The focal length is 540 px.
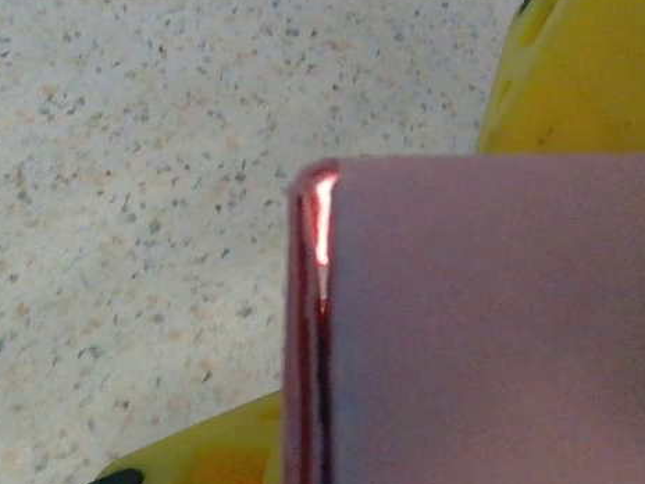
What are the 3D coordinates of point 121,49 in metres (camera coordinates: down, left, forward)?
(-0.061, 0.064, 0.168)

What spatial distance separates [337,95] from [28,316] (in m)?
0.114

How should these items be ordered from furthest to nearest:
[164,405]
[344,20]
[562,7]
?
[344,20]
[164,405]
[562,7]

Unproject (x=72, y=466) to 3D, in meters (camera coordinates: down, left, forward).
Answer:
(0.054, 0.060, 0.132)

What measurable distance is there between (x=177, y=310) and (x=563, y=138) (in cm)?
10.6

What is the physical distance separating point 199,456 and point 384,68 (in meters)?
0.153

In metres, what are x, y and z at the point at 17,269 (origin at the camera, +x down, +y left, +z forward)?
(0.007, 0.080, 0.142)

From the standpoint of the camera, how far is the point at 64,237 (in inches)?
5.80

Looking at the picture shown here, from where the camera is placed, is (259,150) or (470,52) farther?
(470,52)

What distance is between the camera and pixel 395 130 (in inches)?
7.19

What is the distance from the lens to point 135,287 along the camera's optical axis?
148 millimetres

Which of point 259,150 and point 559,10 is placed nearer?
point 559,10

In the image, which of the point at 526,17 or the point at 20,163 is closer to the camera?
the point at 526,17

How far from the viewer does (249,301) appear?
6.07 inches

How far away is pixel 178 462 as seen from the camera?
2.63 inches

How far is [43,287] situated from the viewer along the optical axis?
0.142 m

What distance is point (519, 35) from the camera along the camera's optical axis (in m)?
0.097

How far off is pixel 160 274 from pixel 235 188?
0.034 meters

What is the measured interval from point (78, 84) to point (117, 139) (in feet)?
0.072

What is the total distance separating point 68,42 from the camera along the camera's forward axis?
16.4 cm

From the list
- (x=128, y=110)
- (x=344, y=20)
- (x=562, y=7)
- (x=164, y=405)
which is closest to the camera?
(x=562, y=7)

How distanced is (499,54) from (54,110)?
15.8cm

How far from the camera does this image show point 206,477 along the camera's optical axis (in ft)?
0.243
